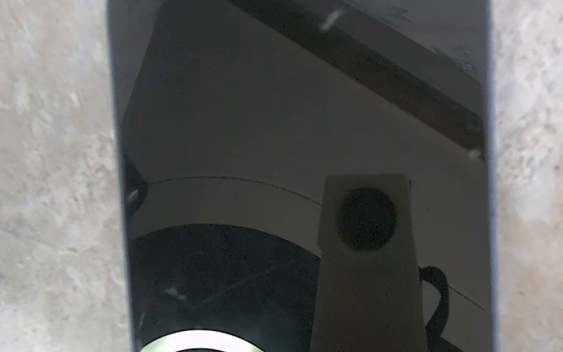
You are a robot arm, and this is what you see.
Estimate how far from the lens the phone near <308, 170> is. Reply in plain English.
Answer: I'd estimate 9.0cm.
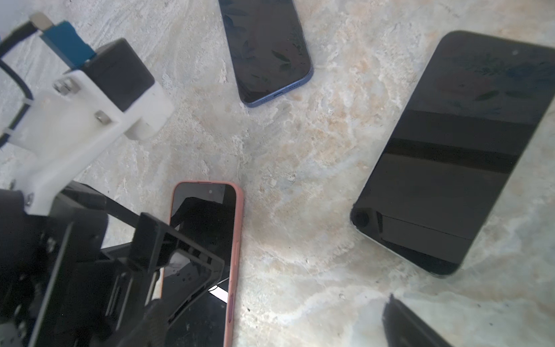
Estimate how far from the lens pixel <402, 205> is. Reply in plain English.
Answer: I'd estimate 15.2cm.
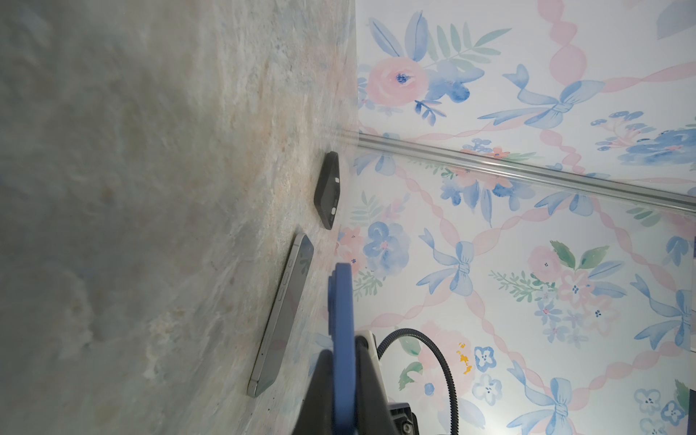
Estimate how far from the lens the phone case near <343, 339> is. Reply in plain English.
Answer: I'd estimate 8.4cm.
